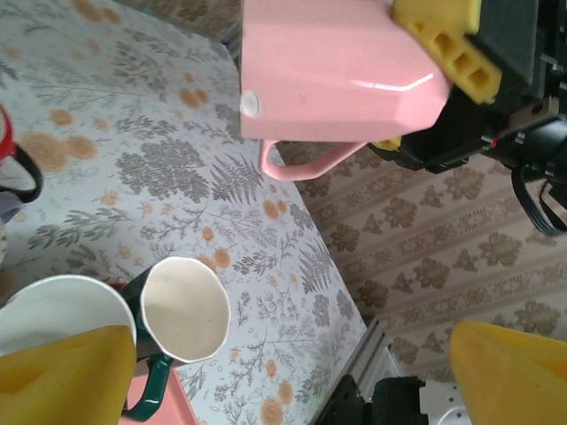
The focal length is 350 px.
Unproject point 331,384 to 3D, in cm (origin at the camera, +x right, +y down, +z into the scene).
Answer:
(7.3, 27.7, 55.4)

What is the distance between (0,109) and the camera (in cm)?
24.9

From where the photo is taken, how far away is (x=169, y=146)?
0.498m

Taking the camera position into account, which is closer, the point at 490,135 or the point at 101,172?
the point at 490,135

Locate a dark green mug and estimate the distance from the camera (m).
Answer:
(182,310), 0.303 m

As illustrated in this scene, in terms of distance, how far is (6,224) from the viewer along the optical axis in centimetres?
29.7

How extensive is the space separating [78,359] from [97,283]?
0.177 meters

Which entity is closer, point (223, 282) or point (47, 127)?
point (47, 127)

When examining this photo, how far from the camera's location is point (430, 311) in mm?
720

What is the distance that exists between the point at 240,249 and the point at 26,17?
389 millimetres

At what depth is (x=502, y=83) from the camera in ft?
0.534

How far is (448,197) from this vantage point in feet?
2.191

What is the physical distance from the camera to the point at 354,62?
15.9 centimetres

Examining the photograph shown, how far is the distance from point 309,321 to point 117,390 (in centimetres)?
52.0

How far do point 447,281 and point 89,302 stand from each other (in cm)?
65.5

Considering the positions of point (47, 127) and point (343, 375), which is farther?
point (343, 375)

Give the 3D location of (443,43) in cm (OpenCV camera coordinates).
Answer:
(7.3, -7.9, 15.9)

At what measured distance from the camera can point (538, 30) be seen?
0.585 feet
